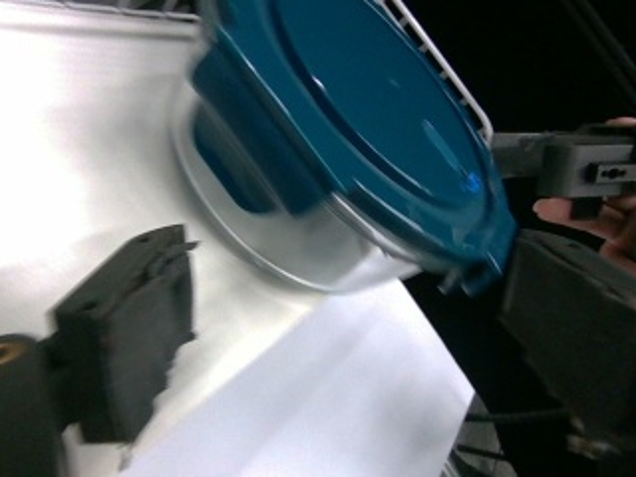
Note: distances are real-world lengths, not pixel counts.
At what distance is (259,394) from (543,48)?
1.006m

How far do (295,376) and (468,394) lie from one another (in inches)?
11.45

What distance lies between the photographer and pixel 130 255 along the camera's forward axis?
0.087 meters

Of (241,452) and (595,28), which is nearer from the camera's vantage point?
(241,452)

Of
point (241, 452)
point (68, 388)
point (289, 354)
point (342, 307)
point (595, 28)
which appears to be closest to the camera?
point (68, 388)

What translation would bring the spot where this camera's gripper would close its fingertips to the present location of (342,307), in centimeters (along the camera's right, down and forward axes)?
(2.1, 7.2, 38.6)

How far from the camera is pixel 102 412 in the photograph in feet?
0.226

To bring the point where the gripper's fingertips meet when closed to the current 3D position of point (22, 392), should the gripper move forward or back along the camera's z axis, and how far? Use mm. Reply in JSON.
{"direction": "back", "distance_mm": 57}

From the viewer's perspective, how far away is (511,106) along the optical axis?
1057mm

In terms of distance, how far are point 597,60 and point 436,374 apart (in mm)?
811

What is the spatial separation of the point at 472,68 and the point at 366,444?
96.5cm

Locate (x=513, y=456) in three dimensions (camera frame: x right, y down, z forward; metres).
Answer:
(0.642, 0.715, 1.417)

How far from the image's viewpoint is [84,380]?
0.068 metres

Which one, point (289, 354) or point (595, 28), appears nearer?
point (289, 354)

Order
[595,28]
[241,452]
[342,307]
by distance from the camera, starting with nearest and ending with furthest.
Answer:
[241,452], [342,307], [595,28]

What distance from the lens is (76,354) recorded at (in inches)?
2.63

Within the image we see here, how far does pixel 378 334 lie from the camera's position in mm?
517

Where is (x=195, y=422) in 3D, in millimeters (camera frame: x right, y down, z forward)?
(-93, 139, 324)

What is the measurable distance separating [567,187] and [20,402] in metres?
0.223

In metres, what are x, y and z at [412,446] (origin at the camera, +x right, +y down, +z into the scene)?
(0.101, 0.222, 0.462)

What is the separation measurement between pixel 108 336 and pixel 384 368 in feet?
1.514

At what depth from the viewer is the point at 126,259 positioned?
3.34 inches

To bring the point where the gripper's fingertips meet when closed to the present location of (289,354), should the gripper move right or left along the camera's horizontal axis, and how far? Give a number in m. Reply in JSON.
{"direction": "left", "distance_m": 0.035}

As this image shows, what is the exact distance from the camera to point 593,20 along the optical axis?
0.915 meters

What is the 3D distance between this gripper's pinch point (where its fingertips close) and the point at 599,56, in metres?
1.086

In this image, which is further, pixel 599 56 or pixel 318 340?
pixel 599 56

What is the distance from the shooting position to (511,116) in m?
1.064
